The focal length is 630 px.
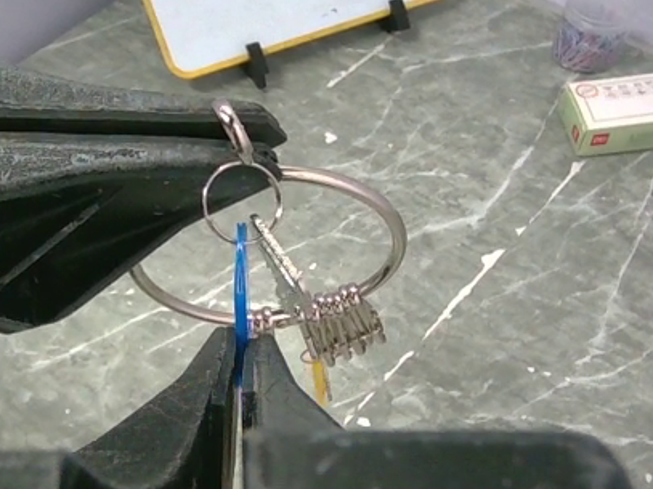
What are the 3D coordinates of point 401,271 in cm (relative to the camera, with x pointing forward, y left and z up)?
(48.9, -5.7, -2.1)

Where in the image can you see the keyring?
(389,217)

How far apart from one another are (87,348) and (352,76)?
349 mm

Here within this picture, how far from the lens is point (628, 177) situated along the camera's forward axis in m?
0.54

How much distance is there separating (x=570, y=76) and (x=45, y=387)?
524 mm

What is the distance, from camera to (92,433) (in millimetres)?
419

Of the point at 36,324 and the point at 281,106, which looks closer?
the point at 36,324

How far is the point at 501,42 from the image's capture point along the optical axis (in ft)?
2.07

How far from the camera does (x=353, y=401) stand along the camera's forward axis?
431 millimetres

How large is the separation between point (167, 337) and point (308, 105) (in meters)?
0.26

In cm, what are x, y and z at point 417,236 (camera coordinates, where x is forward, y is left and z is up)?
(50.7, -7.1, 0.6)

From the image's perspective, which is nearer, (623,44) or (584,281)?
(584,281)

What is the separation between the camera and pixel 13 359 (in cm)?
45.2

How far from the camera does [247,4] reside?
594 mm

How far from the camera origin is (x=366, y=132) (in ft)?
1.87

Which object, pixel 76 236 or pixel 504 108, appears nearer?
pixel 76 236

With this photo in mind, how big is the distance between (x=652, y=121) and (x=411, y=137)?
0.19 meters

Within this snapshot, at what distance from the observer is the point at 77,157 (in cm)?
12.2
